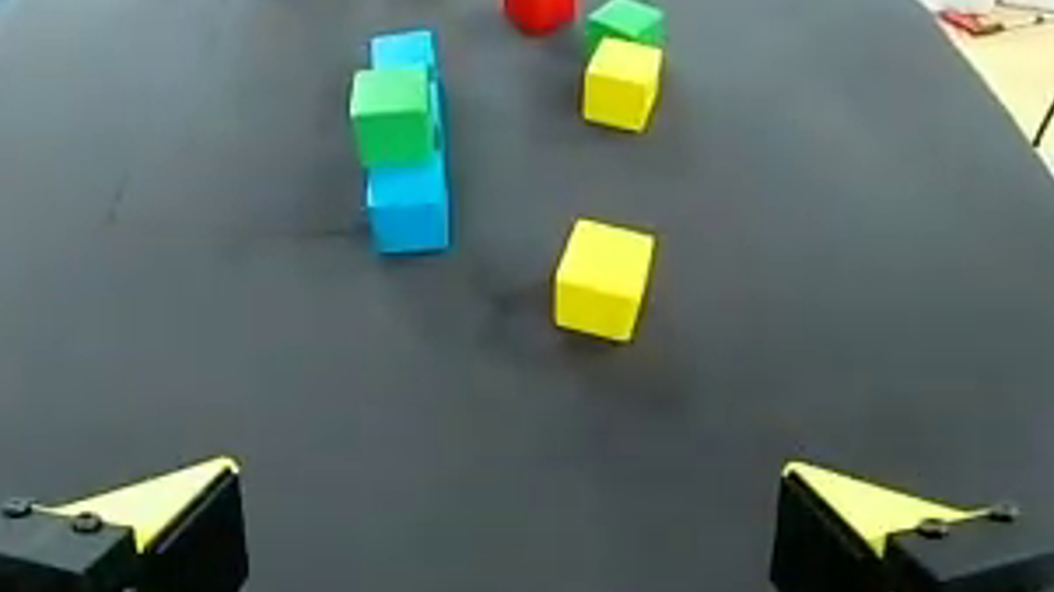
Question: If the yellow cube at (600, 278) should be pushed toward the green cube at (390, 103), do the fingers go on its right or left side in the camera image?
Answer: Right

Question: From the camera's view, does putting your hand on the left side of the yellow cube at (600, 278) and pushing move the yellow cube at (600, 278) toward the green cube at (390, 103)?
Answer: No

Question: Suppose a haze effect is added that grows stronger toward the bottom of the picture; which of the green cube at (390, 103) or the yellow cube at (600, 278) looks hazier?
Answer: The yellow cube

